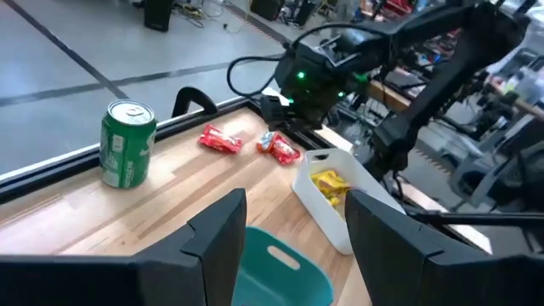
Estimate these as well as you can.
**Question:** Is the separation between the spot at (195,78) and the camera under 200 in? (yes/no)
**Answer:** Yes.

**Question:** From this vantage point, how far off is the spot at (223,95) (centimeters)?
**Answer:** Approx. 260 cm.

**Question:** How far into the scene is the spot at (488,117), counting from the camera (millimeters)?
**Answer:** Approx. 1406 mm.

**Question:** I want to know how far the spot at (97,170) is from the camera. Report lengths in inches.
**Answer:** Approx. 16 in.

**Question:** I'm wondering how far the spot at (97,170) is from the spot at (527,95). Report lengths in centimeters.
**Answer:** Approx. 393 cm.

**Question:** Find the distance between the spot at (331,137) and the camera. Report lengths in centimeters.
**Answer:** Approx. 81 cm.

